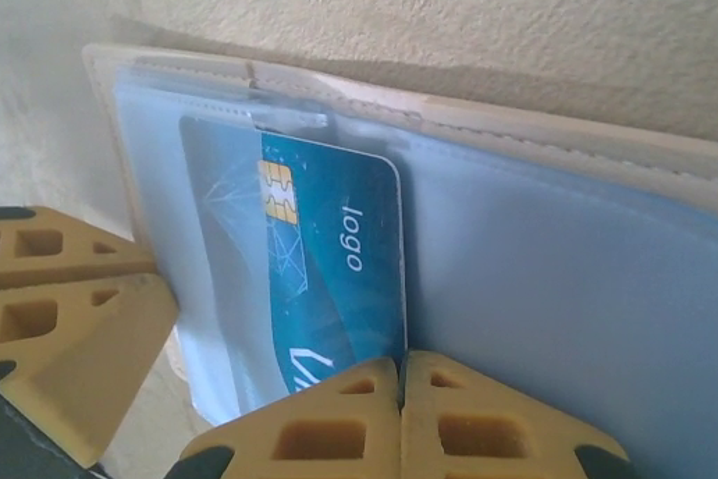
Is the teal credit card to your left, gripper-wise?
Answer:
Yes
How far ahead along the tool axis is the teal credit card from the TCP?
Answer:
13 mm ahead.
